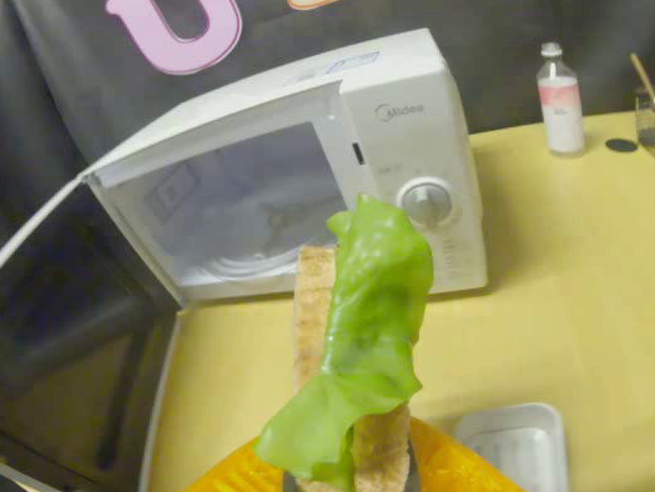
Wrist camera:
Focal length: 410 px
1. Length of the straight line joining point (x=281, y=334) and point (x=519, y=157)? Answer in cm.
Roughly 46.1 centimetres in a straight line.
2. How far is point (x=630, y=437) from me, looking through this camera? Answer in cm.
The camera is 20.2 centimetres from point (x=630, y=437).
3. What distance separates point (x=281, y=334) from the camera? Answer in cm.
About 43.5 centimetres.
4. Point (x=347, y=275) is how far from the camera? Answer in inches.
I'd estimate 4.5 inches.
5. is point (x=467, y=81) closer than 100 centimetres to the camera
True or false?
true
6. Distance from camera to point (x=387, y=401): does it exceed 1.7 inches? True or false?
true
